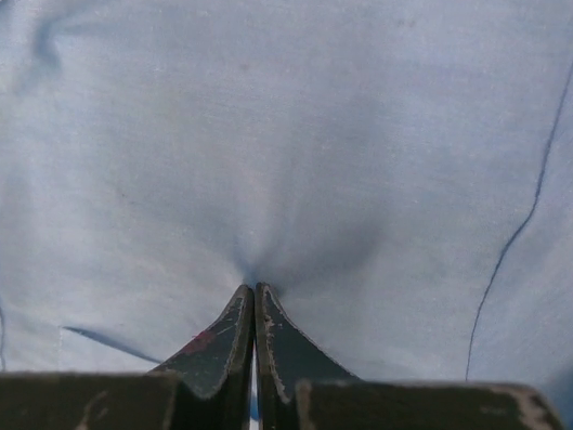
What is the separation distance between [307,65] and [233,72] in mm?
22

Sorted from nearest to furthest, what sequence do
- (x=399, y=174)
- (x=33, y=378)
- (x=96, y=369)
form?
(x=33, y=378) → (x=399, y=174) → (x=96, y=369)

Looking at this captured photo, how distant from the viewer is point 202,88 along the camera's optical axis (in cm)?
13.2

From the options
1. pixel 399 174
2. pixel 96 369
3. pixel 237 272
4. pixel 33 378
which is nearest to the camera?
pixel 33 378

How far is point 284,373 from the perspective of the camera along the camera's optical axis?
7.3 cm

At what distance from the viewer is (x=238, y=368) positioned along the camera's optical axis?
0.077 metres

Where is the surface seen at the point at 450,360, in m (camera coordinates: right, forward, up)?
(0.052, 0.137, -0.047)

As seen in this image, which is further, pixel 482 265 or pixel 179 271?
pixel 179 271

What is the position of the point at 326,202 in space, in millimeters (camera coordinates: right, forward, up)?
(12, 132, 4)

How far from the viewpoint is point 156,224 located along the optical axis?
0.148 meters

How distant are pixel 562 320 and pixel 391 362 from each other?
0.052 m

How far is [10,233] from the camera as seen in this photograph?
0.538ft

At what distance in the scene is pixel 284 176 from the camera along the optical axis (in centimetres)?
13.3

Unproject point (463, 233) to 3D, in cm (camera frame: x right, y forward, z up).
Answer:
(5.1, 12.5, -0.5)

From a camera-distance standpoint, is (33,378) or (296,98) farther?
(296,98)

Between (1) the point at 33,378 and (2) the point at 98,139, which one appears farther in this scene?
(2) the point at 98,139

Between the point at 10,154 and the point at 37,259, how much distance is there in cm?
4.2

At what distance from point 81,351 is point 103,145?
0.088 meters

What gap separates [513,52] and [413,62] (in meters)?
0.025

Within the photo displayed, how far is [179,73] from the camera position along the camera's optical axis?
0.432ft

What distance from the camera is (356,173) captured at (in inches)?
5.02

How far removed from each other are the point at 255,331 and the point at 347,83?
2.87 inches

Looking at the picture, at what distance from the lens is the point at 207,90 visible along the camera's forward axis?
131 millimetres
